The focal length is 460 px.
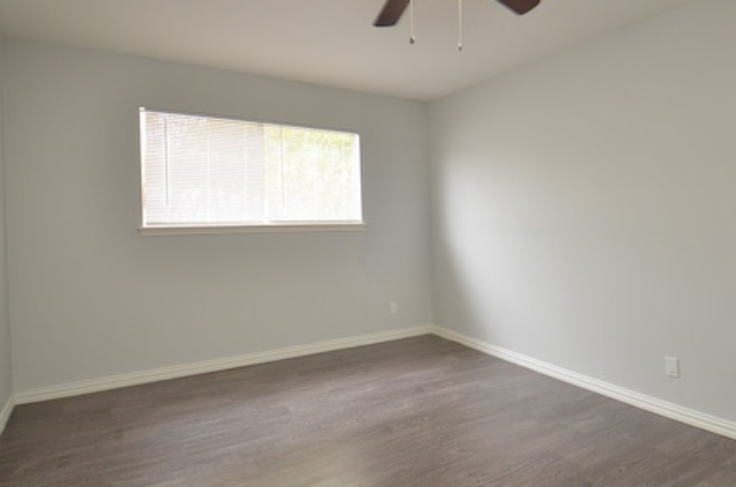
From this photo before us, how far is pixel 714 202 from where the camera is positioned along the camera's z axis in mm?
2309

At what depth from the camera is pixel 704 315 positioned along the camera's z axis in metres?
2.38

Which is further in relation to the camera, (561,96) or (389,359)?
(389,359)

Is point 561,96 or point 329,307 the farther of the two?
point 329,307

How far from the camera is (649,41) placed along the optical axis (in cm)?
259

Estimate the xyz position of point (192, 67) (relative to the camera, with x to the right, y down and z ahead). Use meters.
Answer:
(-1.34, -1.38, 3.77)

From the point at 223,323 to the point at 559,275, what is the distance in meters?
2.70

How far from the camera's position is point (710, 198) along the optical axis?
7.62 feet

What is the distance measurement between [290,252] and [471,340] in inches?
72.8

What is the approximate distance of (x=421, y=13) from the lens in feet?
8.75

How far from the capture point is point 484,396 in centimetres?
304

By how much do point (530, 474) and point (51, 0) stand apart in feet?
11.5

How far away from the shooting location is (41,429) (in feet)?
9.72

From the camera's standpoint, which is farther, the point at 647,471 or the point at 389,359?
the point at 389,359

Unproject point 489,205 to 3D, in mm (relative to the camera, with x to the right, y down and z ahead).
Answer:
(1090, -338, 3942)

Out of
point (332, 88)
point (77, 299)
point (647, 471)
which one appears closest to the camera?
point (647, 471)

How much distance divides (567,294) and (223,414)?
2.46m

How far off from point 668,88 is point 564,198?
0.99m

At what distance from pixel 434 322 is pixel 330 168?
1908mm

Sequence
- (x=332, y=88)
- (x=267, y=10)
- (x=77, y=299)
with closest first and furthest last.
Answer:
(x=267, y=10), (x=77, y=299), (x=332, y=88)

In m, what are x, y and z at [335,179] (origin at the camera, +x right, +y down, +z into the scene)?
(-0.28, -0.61, 4.40)

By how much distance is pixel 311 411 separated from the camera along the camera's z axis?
2986 mm

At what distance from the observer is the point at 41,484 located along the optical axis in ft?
7.70
